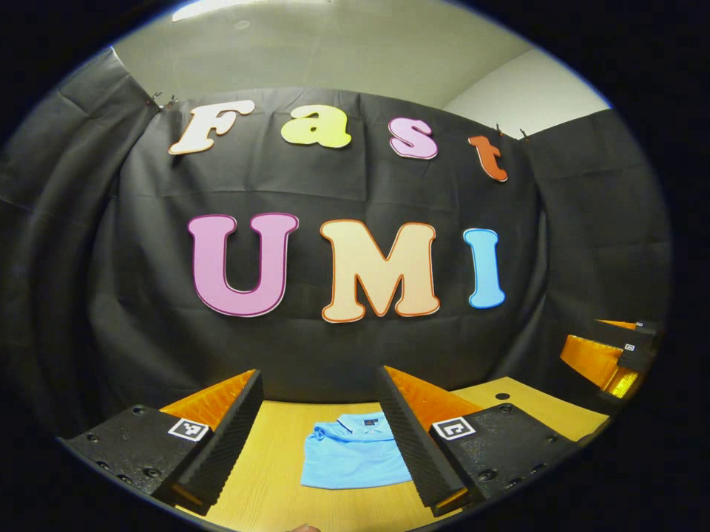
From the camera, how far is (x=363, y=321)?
0.578 metres

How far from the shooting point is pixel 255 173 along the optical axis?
1.921 ft

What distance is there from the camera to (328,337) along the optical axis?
22.32 inches

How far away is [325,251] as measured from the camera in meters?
0.574

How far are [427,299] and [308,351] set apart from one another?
0.344m

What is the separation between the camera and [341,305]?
1.871 feet

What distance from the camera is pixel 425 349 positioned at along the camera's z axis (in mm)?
600

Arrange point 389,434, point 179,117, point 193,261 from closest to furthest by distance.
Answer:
point 389,434
point 193,261
point 179,117

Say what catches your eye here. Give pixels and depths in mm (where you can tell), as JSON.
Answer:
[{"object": "black cloth wall", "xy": [291, 347], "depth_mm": 554}, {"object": "yellow wooden table", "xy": [269, 473]}, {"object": "light-blue polo shirt", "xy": [354, 458]}]

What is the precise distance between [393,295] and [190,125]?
0.978 metres

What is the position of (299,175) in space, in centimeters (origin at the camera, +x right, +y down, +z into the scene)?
(-15.1, -29.4, 61.3)

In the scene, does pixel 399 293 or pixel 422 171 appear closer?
pixel 399 293

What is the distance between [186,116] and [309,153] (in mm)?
603

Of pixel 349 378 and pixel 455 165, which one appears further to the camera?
pixel 455 165

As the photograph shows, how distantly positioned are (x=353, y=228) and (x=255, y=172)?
339mm

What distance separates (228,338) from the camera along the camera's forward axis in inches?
20.75

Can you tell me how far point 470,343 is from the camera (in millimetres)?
629

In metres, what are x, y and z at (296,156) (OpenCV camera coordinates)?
(-0.166, -0.379, 0.627)
